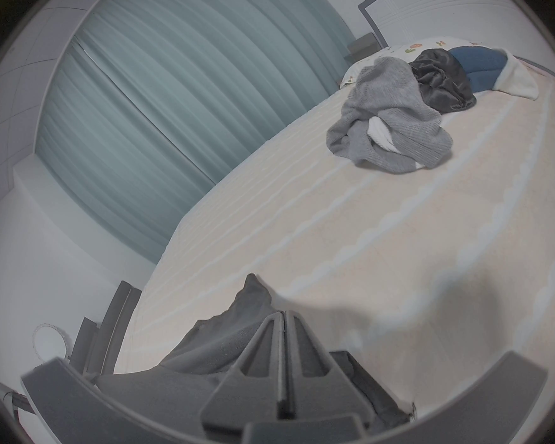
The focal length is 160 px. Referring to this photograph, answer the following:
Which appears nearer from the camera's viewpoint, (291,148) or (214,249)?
(214,249)

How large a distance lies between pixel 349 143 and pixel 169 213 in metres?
1.87

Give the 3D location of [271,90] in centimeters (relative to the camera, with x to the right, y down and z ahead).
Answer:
(-5.0, -97.3, 102.6)

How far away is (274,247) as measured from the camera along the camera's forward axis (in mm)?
241

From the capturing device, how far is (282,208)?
29.9 centimetres

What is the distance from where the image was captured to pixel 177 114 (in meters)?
1.03

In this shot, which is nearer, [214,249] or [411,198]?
[411,198]

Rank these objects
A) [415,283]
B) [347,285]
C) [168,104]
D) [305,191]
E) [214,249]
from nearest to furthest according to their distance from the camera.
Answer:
[415,283] → [347,285] → [305,191] → [214,249] → [168,104]

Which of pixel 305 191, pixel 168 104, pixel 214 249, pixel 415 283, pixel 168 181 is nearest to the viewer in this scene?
pixel 415 283

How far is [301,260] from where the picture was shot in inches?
7.55

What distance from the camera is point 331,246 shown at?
17.8cm

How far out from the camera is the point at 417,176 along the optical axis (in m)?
0.15

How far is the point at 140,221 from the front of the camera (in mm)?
1613

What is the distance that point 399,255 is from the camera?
12.2 cm

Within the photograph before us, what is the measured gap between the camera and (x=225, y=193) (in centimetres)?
71.2

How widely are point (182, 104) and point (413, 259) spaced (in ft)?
5.06

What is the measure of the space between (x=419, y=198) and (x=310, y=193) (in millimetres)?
165

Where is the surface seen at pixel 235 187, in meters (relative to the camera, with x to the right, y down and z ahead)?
(-0.175, -0.145, 0.661)

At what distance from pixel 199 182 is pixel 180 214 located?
1.525 ft

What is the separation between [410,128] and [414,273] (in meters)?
0.16

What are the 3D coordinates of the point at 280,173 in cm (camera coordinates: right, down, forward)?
(0.9, -12.6, 42.0)

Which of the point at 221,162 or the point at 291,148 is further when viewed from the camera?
the point at 221,162

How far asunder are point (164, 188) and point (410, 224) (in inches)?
71.86
